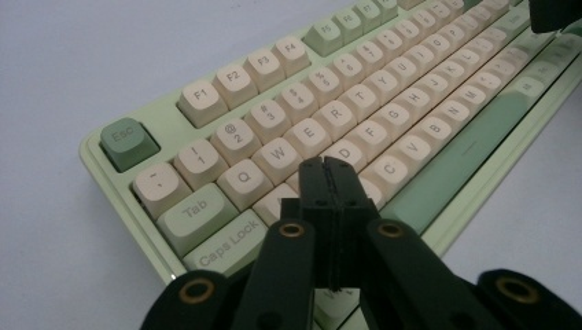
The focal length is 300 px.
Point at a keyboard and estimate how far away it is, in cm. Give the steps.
Pixel: (415, 88)
Edges: (82, 160), (554, 110)
Apparent span = sqrt((554 - 82)**2 + (160 - 110)**2) = 475 px
True span ~ 25.0 cm
Depth = focal length * true span / apparent span = 300 * 25.0 / 475 = 15.8 cm
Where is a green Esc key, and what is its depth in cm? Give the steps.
Pixel: (128, 143)
Edges: (115, 121), (138, 161)
Apparent span = sqrt((138 - 115)**2 + (161 - 121)**2) = 46 px
True span ~ 2.0 cm
Depth = focal length * true span / apparent span = 300 * 2.0 / 46 = 13.0 cm
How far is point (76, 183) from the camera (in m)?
0.153
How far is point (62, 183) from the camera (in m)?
0.152
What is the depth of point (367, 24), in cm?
18.8
